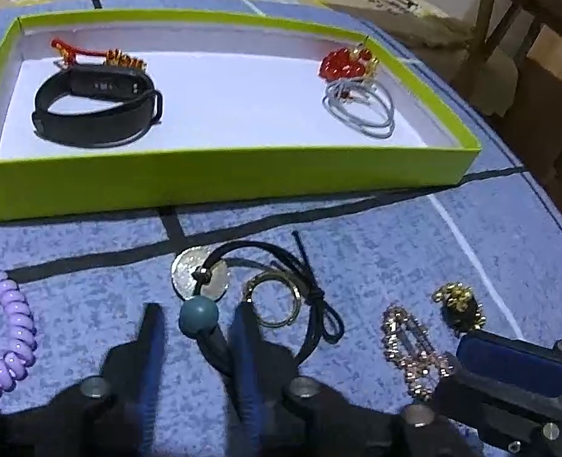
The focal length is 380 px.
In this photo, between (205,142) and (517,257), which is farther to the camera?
(517,257)

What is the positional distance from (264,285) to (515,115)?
4.088ft

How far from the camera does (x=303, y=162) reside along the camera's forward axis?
0.527 feet

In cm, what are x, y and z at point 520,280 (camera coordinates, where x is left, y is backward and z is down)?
(-15.4, -20.5, 3.3)

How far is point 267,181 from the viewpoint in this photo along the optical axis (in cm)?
16.2

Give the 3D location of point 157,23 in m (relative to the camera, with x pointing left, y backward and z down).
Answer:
(0.079, -0.222, -0.140)

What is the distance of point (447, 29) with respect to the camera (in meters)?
0.843

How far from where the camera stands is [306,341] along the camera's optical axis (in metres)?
0.134

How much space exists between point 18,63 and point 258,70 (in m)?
0.166

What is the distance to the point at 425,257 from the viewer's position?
0.187 metres

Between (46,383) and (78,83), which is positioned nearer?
(46,383)

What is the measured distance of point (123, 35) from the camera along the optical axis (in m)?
0.217

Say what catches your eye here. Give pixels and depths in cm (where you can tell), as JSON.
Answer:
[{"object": "black wristband", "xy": [97, 110]}, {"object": "black cord necklace", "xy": [316, 304]}, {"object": "silver coin pendant", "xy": [190, 264], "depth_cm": 14.0}, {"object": "lime green shallow box", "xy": [221, 180], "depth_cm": 15.0}, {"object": "blue patterned cloth", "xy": [79, 248], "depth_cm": 12.8}, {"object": "gold ring", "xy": [273, 301]}]

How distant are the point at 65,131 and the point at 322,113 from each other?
0.517 feet

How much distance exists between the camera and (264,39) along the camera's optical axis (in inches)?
10.42

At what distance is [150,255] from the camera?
0.137 metres

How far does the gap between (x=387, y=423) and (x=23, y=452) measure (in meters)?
0.079

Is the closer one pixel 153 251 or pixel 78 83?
pixel 153 251
